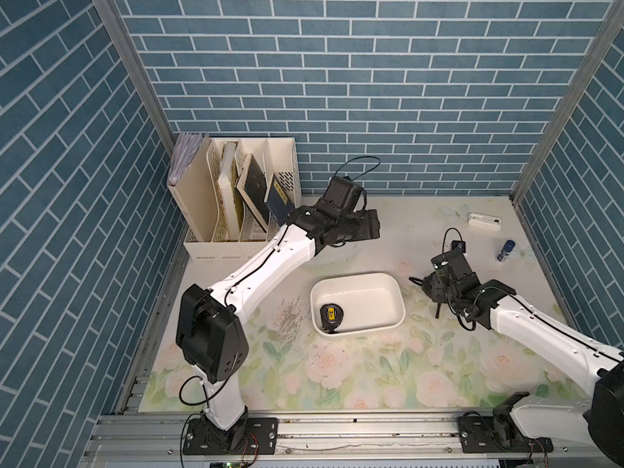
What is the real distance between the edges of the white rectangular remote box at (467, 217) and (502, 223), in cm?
11.8
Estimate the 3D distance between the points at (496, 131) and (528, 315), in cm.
71.0
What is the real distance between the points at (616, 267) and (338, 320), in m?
0.700
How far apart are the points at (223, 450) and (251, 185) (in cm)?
66.1
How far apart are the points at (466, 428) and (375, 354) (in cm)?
25.9
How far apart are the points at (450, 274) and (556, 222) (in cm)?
60.6
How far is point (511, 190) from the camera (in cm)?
126.7
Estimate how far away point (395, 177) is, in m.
1.216
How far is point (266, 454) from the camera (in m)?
0.737
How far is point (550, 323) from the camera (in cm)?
51.9
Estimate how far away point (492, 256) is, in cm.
107.0
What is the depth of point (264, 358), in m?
0.868
